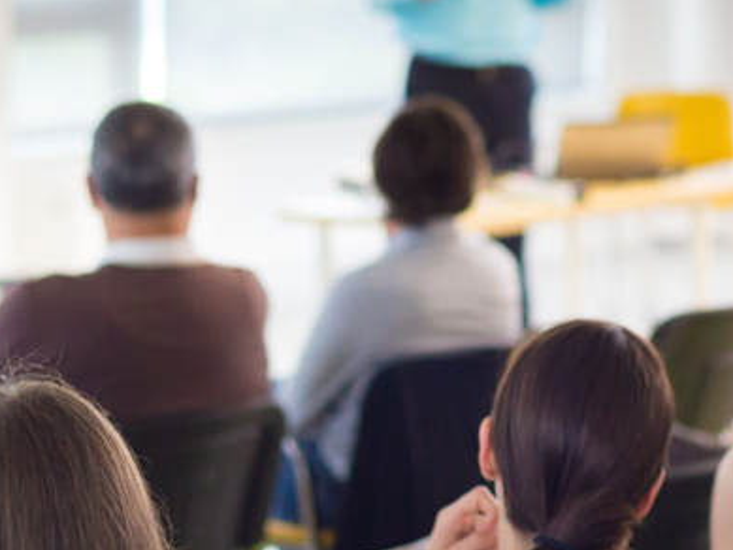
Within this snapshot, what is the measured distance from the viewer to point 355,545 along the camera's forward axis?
3.69 meters

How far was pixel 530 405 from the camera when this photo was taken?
1859 mm

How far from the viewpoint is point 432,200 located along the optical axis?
4.01m

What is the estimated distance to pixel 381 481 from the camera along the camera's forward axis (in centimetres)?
359

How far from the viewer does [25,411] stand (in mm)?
1525

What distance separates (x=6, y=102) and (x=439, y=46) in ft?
4.84

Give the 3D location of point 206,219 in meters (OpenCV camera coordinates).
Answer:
(-0.62, -0.22, 8.59)

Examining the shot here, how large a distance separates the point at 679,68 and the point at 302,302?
2590 millimetres

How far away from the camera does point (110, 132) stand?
12.4ft

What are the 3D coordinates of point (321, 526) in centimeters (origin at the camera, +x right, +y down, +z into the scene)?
(-8, 48, 406)

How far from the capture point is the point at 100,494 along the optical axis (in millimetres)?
1506

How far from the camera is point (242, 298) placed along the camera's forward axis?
3.65 metres

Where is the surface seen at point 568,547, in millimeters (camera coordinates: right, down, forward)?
(170, 231, 1790)

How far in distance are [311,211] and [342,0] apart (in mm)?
2775

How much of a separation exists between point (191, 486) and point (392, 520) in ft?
1.58

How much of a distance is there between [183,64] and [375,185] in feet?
15.2

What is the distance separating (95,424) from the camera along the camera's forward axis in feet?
5.06
